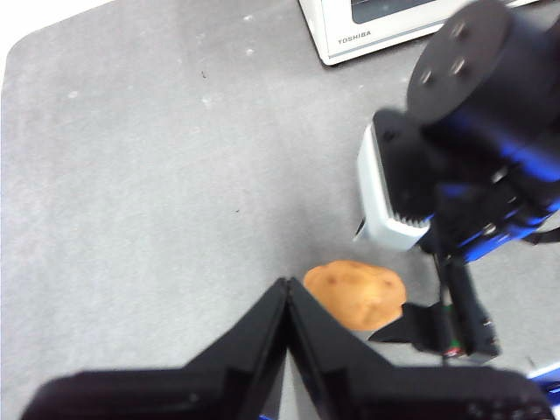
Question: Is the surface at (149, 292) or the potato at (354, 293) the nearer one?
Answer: The potato at (354, 293) sits closer.

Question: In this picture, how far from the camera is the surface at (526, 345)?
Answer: 0.348 metres.

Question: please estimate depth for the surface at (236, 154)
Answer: About 0.509 metres from the camera.

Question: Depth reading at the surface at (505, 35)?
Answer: 0.168 metres.

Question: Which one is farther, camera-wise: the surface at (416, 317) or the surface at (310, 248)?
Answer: I think the surface at (310, 248).

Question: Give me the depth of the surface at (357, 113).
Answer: Somewhere near 0.500 metres.

